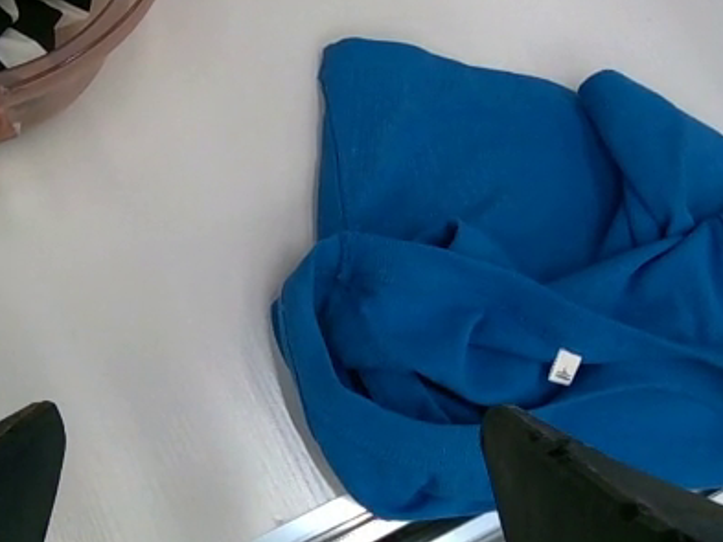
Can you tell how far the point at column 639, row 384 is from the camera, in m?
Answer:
Maybe 0.356 meters.
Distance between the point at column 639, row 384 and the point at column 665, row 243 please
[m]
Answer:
I'd say 0.077 meters.
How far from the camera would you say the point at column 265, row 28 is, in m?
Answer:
0.405 meters from the camera.
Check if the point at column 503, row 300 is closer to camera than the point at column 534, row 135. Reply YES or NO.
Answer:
YES
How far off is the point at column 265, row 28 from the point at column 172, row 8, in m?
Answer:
Around 0.052 meters.
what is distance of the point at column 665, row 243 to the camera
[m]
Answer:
0.384 meters or so.
